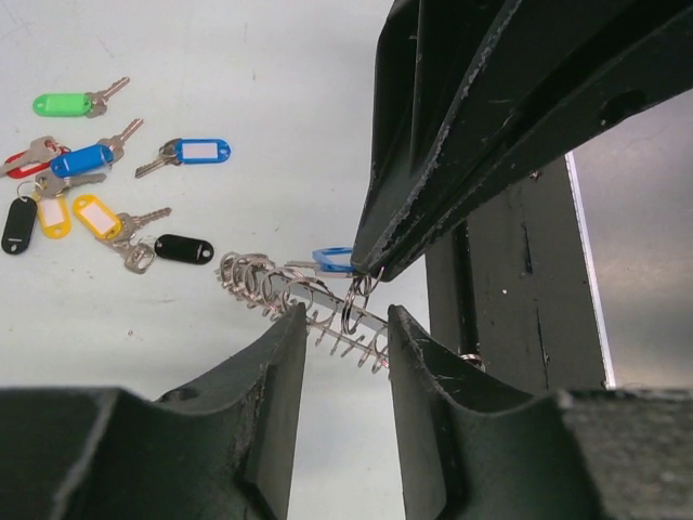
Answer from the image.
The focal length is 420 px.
If you crop this photo a little at a time from the top edge, which of the blue key @ x=80, y=161 or the black tag @ x=177, y=248 gets cut off first? The blue key
If the green-tagged key @ x=90, y=103 is the target, is a leftward correction in the camera view the wrong move? No
Using screen coordinates where y increases downward, is the dy needed to move a cursor from the blue key @ x=80, y=161 to the black tag @ x=177, y=248 positive or negative? Positive
